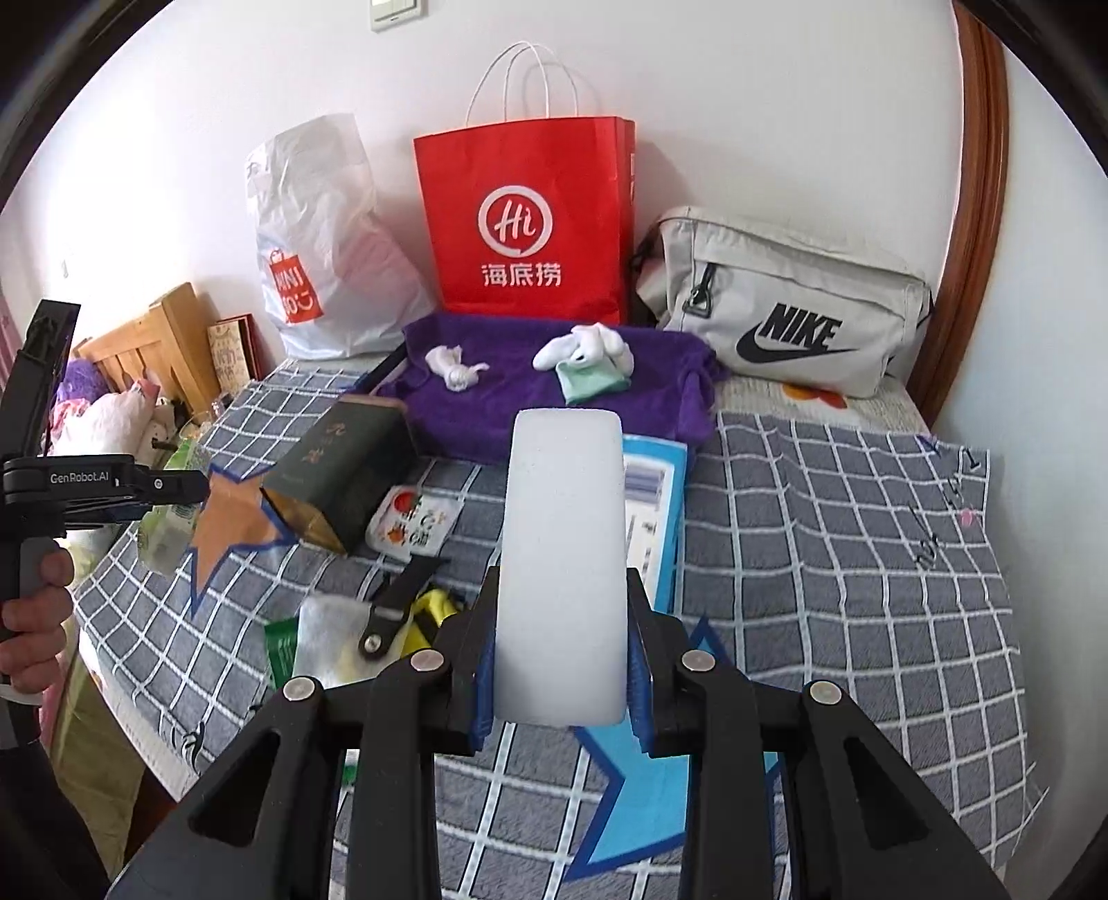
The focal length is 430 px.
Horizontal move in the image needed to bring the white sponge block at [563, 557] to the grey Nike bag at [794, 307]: right.
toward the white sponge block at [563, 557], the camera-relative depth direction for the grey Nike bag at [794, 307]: closer
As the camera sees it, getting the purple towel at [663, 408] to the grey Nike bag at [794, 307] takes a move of 14.6cm to the right, 11.1cm up and 2.4cm back.
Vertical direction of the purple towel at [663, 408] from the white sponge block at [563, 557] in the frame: up
